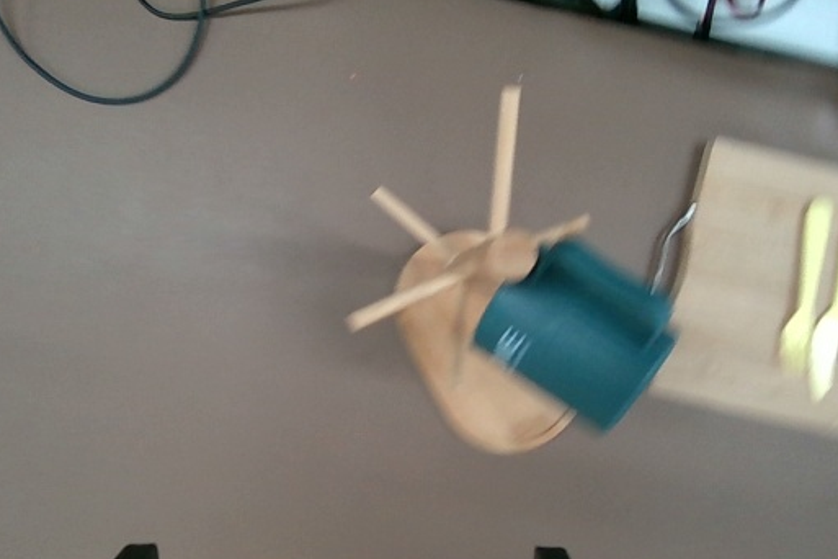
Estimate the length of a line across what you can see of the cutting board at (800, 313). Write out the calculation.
Physical size ≈ 24.5 cm
Endpoints: (776, 422), (833, 165)
Apparent size = √((833 − 776)² + (422 − 165)²) = 263 px
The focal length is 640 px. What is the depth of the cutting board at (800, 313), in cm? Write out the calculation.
Distance from the camera = focal length × physical size / apparent size = 640 × 24.5 / 263 = 59.6 cm
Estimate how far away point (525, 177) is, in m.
0.596
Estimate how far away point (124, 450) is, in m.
0.611
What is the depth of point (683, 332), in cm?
59.2
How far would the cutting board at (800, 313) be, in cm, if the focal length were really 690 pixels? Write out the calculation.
Distance from the camera = focal length × physical size / apparent size = 690 × 24.5 / 263 = 64.3 cm
